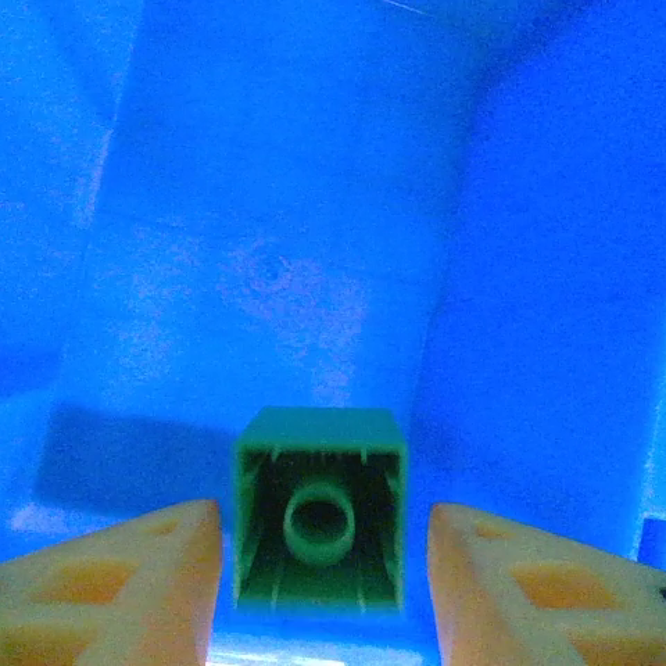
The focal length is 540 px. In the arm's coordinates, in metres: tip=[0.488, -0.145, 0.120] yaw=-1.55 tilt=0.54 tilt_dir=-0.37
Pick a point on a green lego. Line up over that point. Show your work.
Green lego: at (317, 521)
Spot straight below the gripper: (323, 530)
Error right in the picture ≈ 0.000 m
Error up in the picture ≈ 0.000 m
Picture right, in the arm's axes = (cos(yaw), sin(yaw)) = (cos(-1.55), sin(-1.55)) = (0.021, -1.000)
Picture up, in the arm's axes = (-sin(yaw), cos(yaw)) = (1.000, 0.021)
Move = error right × picture right + error up × picture up = 0.000 × (0.021, -1.000) + 0.000 × (1.000, 0.021) = (0.000, 0.000) m
Target = tip + move = (0.488, -0.145) + (0.000, 0.000) = (0.488, -0.145) m
Distance to move = √(0.000² + 0.000²) = 0.000 m
Lined up before moving (within 0.02 m)? 0.000 < 0.02, so yes
